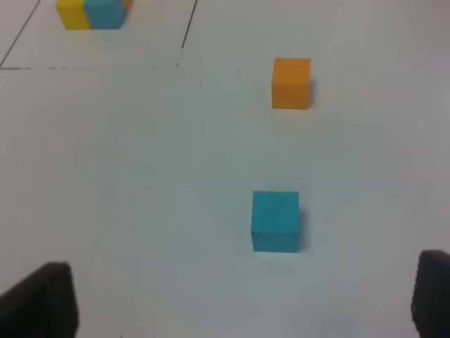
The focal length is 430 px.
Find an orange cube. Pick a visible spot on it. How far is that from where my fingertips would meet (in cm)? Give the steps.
Where the fingertips would meet: at (235, 276), depth ≈ 12.0 cm
Orange cube: at (291, 83), depth ≈ 45.8 cm
Forward = object depth - fingertip depth = 45.8 - 12.0 = 33.8 cm
Right of the fingertips ≈ 6.7 cm
Down from the fingertips ≈ -12.2 cm
Straight-line distance = √(forward² + right² + down²) = √(33.8² + 6.7² + (-12.2)²) = 36.6 cm
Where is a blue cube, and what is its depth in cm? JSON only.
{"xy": [275, 221], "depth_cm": 35.8}
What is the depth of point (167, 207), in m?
0.417
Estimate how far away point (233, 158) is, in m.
0.451
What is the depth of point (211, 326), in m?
0.345
